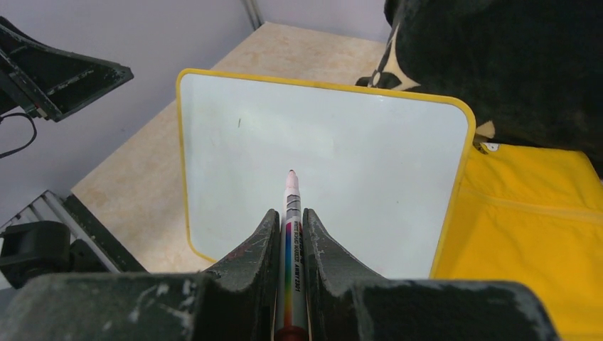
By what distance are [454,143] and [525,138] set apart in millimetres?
254

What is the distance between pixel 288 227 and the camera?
5.19 inches

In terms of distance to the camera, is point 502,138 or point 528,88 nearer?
point 528,88

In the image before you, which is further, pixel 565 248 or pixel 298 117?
pixel 565 248

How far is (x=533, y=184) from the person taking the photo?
0.409 metres

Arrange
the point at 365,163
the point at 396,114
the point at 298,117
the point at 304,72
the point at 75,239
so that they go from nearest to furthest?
1. the point at 396,114
2. the point at 365,163
3. the point at 298,117
4. the point at 75,239
5. the point at 304,72

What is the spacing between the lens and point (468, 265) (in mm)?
366

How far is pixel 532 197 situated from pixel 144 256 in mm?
605

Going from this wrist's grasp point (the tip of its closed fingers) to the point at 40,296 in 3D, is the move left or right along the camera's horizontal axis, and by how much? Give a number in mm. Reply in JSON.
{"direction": "left", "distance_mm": 24}

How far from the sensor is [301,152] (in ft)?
1.111

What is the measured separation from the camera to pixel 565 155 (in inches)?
16.75

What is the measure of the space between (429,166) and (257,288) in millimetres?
252

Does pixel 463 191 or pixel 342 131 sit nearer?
pixel 342 131

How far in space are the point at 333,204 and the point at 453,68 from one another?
0.870 ft

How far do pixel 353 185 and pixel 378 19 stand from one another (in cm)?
55.9

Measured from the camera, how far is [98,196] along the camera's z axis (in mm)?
652

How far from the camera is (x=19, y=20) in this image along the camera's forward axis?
561mm

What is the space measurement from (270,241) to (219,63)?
0.854m

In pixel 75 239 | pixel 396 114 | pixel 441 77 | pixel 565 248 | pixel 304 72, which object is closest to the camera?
pixel 396 114

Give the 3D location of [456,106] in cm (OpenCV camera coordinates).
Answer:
(12.9, -5.5, 25.5)

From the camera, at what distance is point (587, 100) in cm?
35.8

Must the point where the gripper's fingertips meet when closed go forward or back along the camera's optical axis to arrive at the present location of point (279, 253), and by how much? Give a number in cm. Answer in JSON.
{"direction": "back", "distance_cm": 3.3}

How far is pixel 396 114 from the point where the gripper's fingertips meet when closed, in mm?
175

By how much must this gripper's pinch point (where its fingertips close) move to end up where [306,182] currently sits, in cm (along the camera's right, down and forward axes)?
(0.9, -0.9, 19.8)

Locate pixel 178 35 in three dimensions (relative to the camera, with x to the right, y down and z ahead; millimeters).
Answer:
(-324, -359, 801)

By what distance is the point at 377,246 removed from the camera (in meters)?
0.329

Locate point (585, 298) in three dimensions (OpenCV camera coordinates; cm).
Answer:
(31.2, 13.9, 33.5)
